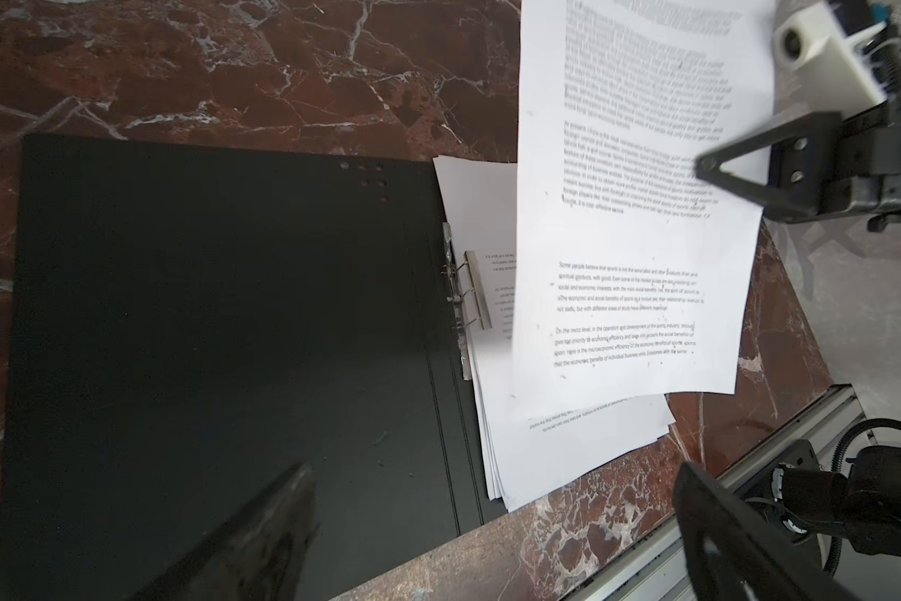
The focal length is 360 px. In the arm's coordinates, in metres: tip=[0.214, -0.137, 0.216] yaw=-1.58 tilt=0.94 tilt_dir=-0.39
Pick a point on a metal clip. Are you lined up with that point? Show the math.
Metal clip: at (476, 291)
Where the gripper would land if lowered vertically: (362, 454)
Offset right in the image ~ 0.077 m
Offset up in the image ~ 0.121 m
Image right, in the arm's axes = (cos(yaw), sin(yaw)) = (cos(-1.58), sin(-1.58)) = (-0.009, -1.000)
Image up, in the arm's axes = (-sin(yaw), cos(yaw)) = (1.000, -0.009)
Move = offset right * image right + offset up * image up = 0.077 * (-0.009, -1.000) + 0.121 * (1.000, -0.009) = (0.120, -0.078) m
Target = tip + move = (0.214, -0.137) + (0.120, -0.078) = (0.334, -0.215) m
Distance to move = sqrt(0.120**2 + (-0.078)**2) = 0.143 m
Lined up (within 0.02 m)? 0.143 >= 0.02, so no
